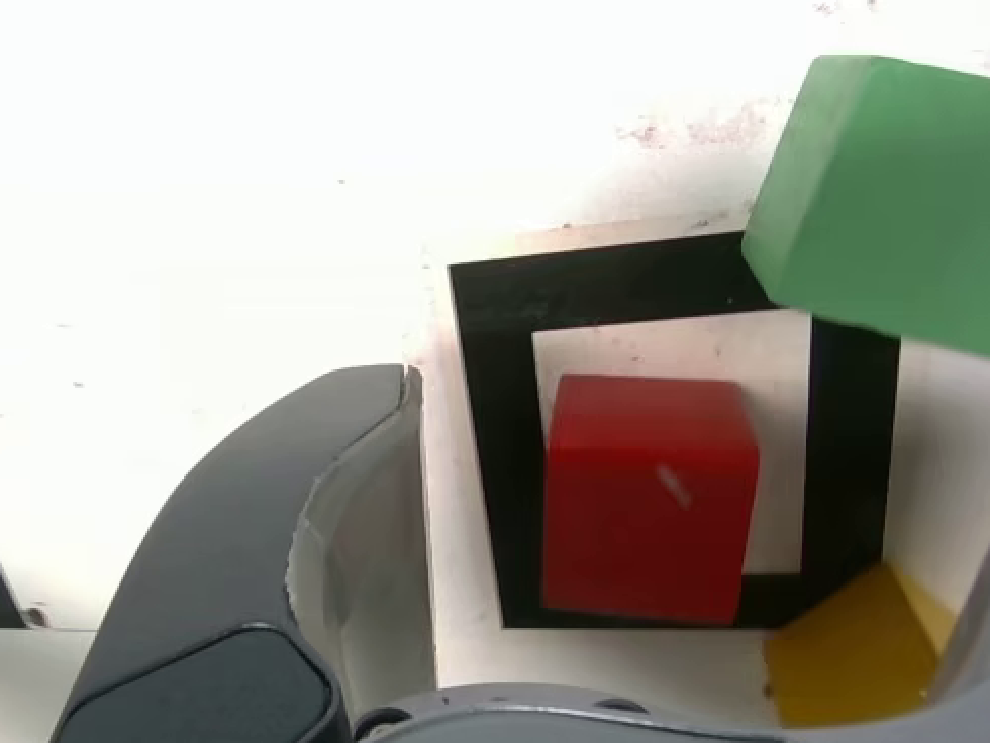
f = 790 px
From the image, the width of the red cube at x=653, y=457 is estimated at 4.0 cm.
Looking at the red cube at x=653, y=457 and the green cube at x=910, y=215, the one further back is the red cube.
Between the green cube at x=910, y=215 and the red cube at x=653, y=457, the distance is 5.8 cm.
